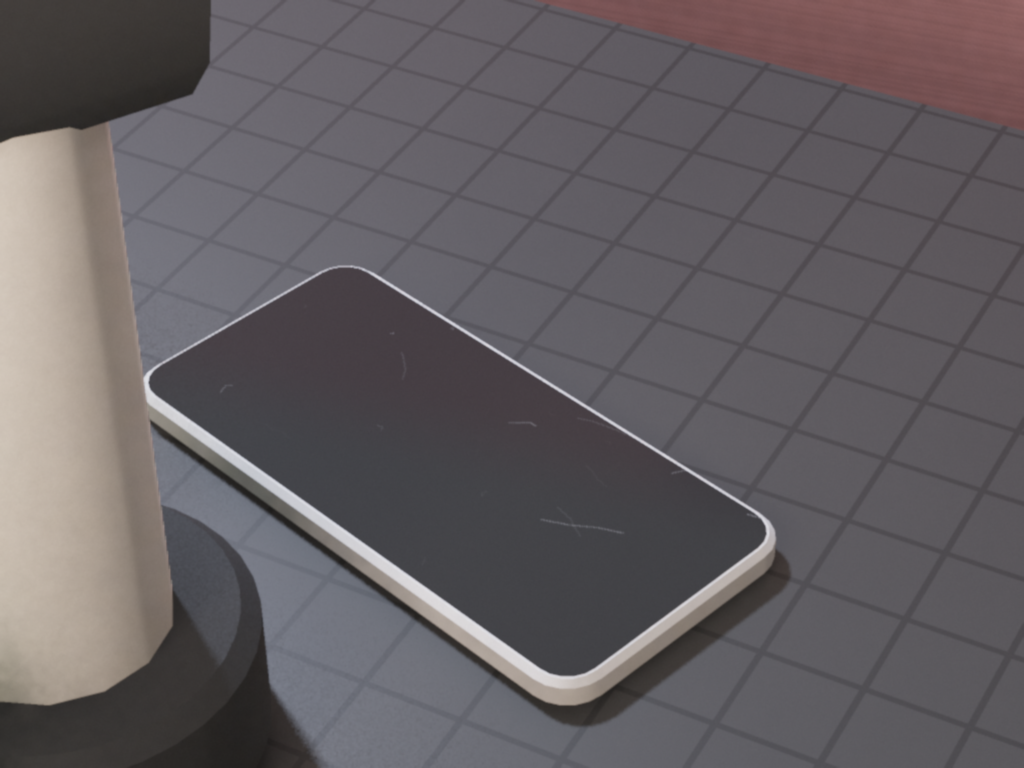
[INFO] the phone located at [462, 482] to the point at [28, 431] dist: 15.2 centimetres.
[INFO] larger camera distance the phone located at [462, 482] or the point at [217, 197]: The point at [217, 197].
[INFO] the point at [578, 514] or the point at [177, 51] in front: The point at [177, 51].
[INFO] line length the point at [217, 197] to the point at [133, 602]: 21.7 centimetres.
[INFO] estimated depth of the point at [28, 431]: 46.1 centimetres.
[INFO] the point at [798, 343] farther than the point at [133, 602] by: 14.4 centimetres.
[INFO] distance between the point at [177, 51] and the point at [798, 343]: 25.7 centimetres.
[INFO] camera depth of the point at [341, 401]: 61.6 centimetres.
